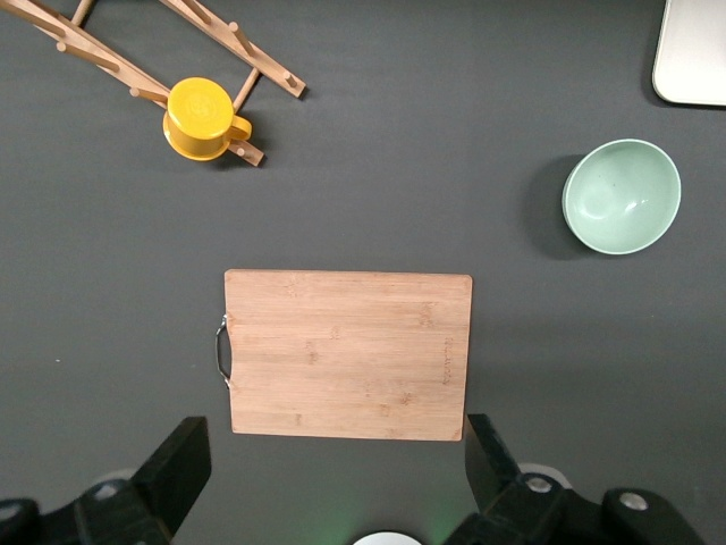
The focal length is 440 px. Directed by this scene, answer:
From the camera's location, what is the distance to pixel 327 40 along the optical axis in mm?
543

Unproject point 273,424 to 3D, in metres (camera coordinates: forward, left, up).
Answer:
(0.630, 0.133, -0.211)

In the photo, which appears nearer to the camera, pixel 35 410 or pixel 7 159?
pixel 7 159

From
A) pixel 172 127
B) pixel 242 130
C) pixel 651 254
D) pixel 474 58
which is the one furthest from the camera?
pixel 651 254

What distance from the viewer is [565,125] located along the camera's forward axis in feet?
1.81

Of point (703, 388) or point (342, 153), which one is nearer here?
point (342, 153)

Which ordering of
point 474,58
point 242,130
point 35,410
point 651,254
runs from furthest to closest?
point 35,410 → point 651,254 → point 474,58 → point 242,130

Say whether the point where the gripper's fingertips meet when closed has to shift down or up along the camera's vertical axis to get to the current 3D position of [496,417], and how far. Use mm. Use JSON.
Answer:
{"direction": "down", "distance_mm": 138}

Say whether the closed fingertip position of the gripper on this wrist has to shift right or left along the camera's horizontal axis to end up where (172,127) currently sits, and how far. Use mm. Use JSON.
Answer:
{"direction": "left", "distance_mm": 194}

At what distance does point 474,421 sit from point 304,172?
48.3 cm

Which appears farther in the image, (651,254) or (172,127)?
(651,254)

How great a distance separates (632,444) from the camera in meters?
0.63

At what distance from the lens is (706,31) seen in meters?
0.53

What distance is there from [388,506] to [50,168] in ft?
2.21

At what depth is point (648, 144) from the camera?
0.51 m

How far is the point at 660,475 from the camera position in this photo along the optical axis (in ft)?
2.08

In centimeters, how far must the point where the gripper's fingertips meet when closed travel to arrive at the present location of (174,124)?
40.9

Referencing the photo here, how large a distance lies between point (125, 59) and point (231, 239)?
0.25 m

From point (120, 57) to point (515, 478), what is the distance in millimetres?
637

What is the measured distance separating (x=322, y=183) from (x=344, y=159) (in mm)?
42

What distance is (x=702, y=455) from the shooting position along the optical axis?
2.057ft

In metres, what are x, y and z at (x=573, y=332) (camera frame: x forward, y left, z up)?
(0.600, -0.284, -0.075)

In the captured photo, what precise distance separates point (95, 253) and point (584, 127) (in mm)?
670

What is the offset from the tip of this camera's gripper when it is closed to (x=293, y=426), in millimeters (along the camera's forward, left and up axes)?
(466, 95, -152)

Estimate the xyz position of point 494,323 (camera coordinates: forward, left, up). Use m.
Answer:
(0.602, -0.175, -0.062)

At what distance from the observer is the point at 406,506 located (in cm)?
65.7

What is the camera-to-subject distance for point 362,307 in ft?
1.94
